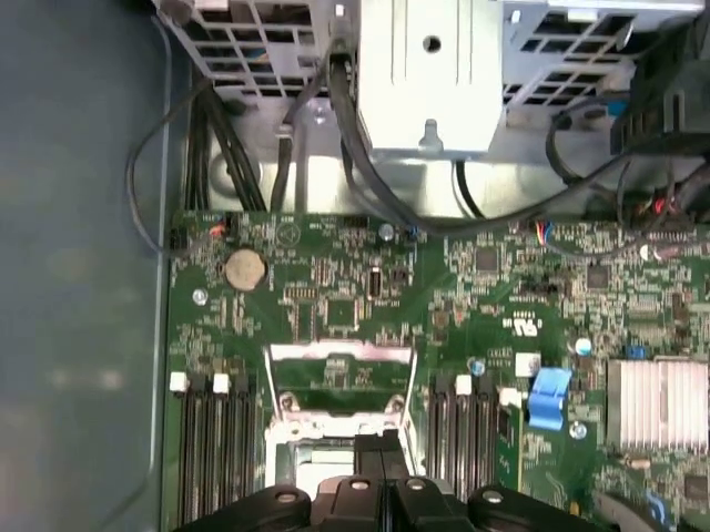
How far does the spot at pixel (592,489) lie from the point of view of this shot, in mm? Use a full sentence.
The depth of the spot at pixel (592,489) is 222 millimeters.
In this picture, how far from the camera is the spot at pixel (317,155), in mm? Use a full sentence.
The spot at pixel (317,155) has a depth from the camera of 242 millimeters.
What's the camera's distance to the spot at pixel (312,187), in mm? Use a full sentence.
From the viewpoint of this photo, the spot at pixel (312,187) is 241 millimeters away.
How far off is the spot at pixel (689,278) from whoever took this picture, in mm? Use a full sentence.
The camera is separated from the spot at pixel (689,278) by 226 millimeters.
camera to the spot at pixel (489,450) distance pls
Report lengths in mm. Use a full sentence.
The estimated depth of the spot at pixel (489,450) from the camera is 217 millimeters.
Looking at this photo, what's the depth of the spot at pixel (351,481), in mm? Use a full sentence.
The spot at pixel (351,481) is at a depth of 109 millimeters.
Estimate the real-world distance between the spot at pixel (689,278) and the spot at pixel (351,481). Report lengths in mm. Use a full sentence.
Going straight from the spot at pixel (689,278) to the spot at pixel (351,481) covers 216 millimeters.
